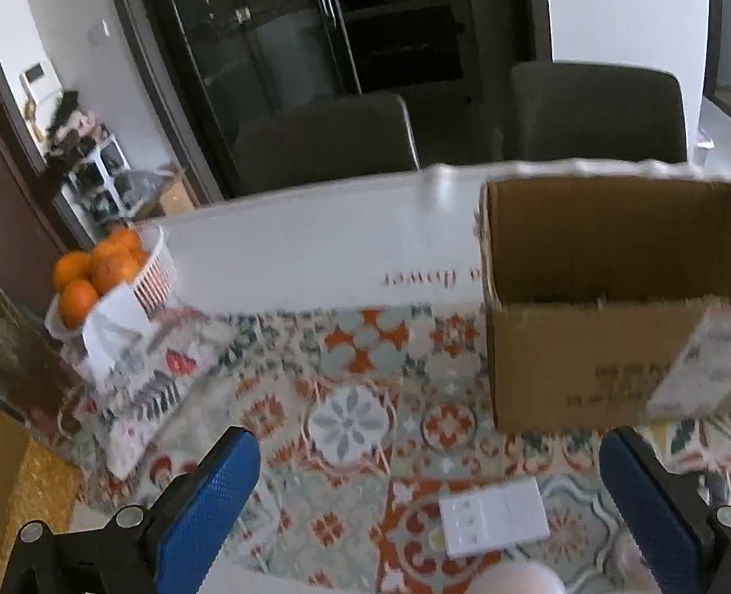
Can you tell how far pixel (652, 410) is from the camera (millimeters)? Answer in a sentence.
From the lens, pixel (652, 410) is about 251 millimeters away.
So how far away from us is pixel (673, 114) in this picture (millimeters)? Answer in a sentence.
The z-distance from the camera to pixel (673, 114) is 584 millimeters.
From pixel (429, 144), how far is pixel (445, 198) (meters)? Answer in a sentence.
The distance from pixel (429, 144) to pixel (445, 198) is 1.887 meters.
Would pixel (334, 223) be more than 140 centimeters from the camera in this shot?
nope
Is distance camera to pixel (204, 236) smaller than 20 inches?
nope
